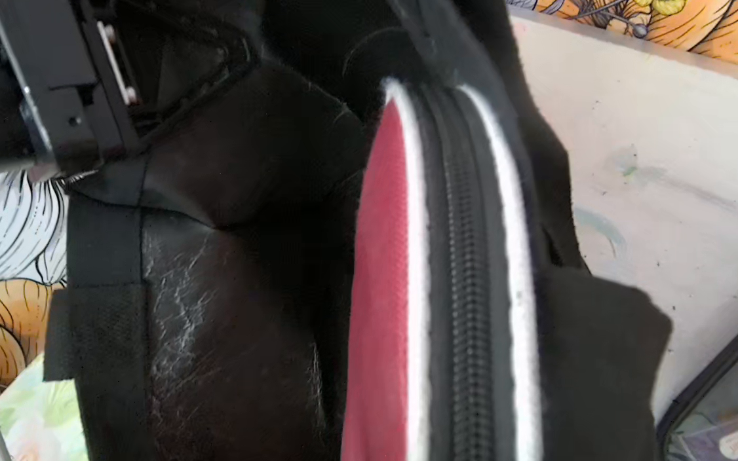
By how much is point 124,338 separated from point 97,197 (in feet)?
0.20

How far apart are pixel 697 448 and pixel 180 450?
0.30 metres

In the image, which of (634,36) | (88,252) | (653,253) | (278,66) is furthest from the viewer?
(634,36)

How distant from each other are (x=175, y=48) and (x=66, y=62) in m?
0.07

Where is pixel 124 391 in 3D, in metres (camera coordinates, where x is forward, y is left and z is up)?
(0.204, 0.114, -0.071)

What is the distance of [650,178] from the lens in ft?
1.25

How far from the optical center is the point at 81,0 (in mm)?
140

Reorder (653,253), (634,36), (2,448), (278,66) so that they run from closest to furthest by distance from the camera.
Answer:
(278,66), (653,253), (2,448), (634,36)

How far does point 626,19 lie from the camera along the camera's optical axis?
489 mm

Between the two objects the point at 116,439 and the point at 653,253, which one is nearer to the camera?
the point at 116,439

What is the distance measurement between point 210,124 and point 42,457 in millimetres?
391

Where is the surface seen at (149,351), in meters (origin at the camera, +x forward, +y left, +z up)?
(0.210, 0.105, -0.055)

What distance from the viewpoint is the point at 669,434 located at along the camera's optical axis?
267 mm

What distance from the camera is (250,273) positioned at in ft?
0.80

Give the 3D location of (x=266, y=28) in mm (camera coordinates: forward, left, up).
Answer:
(213, 48, 88)

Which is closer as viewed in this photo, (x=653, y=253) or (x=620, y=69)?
(x=653, y=253)

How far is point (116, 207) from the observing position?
0.20 metres

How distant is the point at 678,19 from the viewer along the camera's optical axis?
0.45 m

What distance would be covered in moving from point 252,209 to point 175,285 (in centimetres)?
5.4

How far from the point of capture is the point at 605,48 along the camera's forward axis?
465 millimetres

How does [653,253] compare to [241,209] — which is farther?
[653,253]

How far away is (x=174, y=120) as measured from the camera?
0.20 meters

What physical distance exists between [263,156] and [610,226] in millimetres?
294
